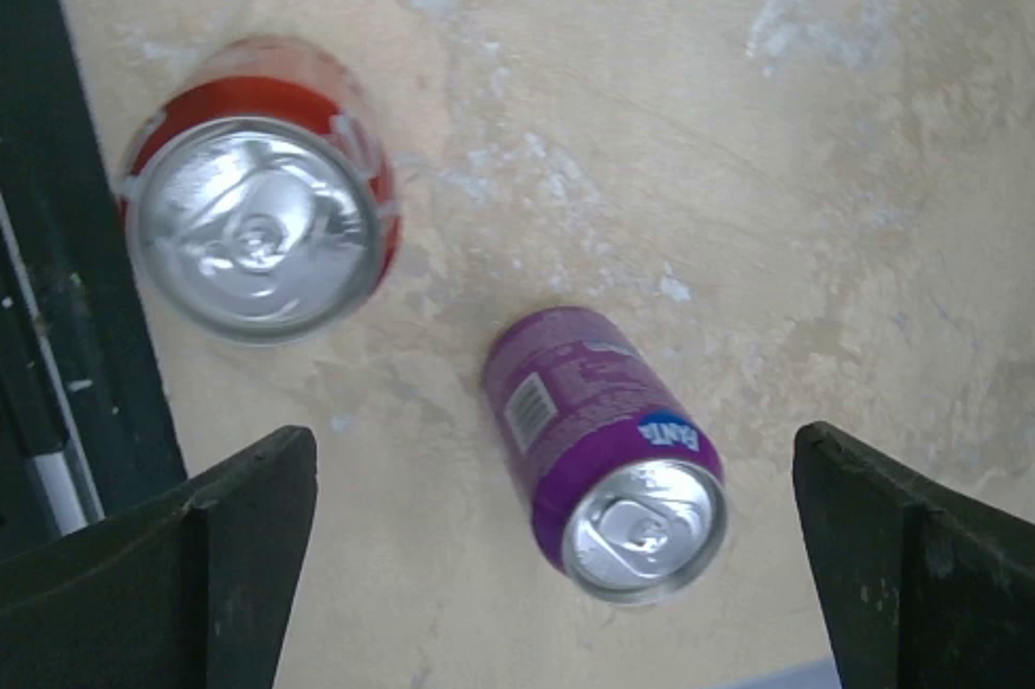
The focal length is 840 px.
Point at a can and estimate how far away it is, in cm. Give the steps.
Location: (619, 477)
Endpoints: (518, 485), (692, 421)
Size in pixels = √((692 − 518)² + (485 − 421)²) = 185 px
Physical size ≈ 5.9 cm
Distance = focal length × physical size ÷ size in pixels = 840 × 5.9 ÷ 185 = 26.8 cm
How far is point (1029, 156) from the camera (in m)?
0.38
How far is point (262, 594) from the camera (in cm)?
12.1
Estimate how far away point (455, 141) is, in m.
0.31
